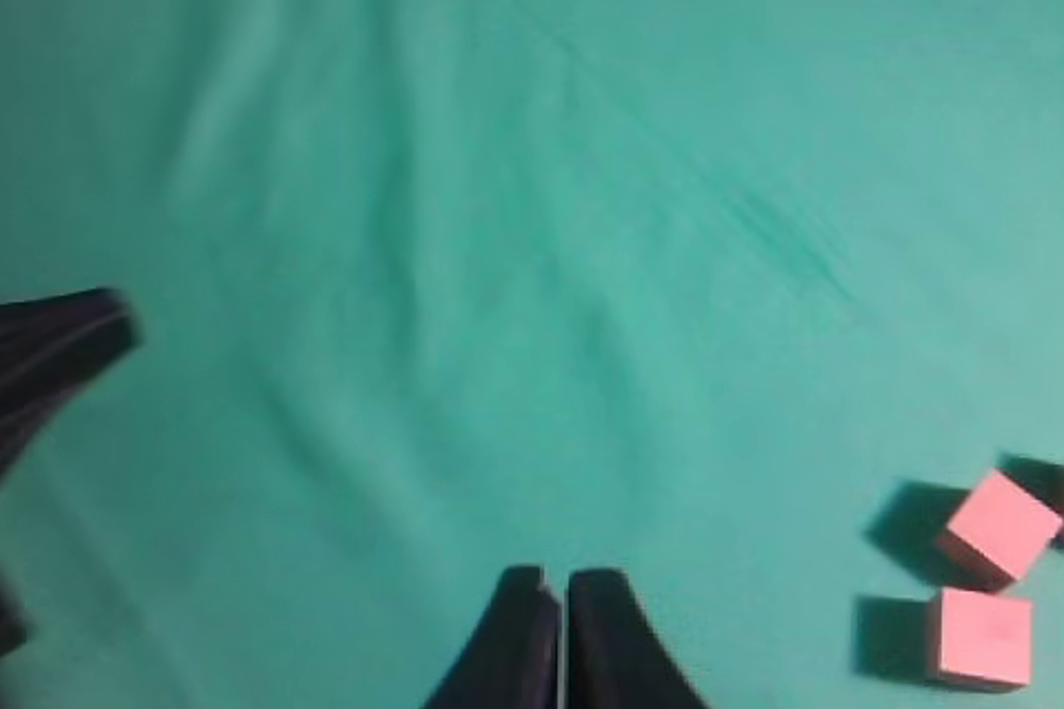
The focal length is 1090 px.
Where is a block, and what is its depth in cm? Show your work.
Location: (980, 632)
Edge pixels: (929, 638), (1031, 638)
Size in the image = 1031 - 929 = 102 px
True size ≈ 3.5 cm
Depth = focal length * true size / size in the image = 1090 * 3.5 / 102 = 37.4 cm
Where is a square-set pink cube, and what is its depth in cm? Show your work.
Location: (1005, 527)
Edge pixels: (971, 569), (1027, 495)
Size in the image = sqrt((1027 - 971)^2 + (569 - 495)^2) = 93 px
True size ≈ 3.5 cm
Depth = focal length * true size / size in the image = 1090 * 3.5 / 93 = 41.0 cm
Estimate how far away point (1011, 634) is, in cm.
39.2
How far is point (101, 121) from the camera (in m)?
0.554
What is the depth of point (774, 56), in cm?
53.2
